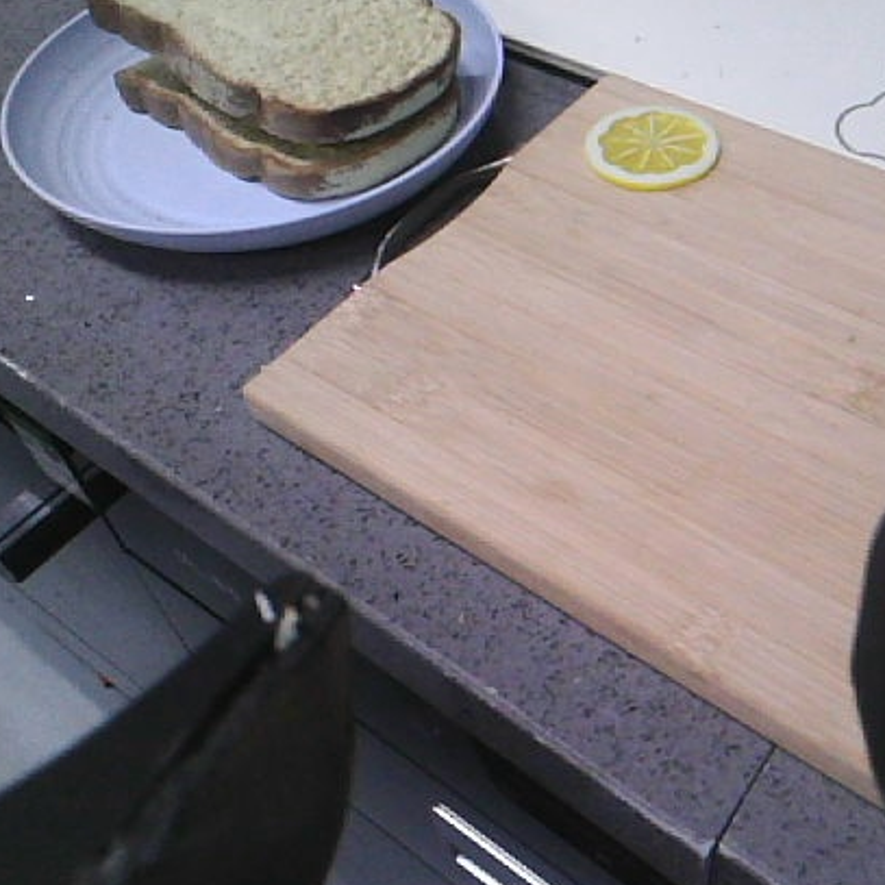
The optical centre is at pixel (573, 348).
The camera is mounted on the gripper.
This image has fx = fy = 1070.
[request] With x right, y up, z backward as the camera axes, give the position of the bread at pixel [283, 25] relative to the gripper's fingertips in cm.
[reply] [-13.0, 17.3, -35.3]
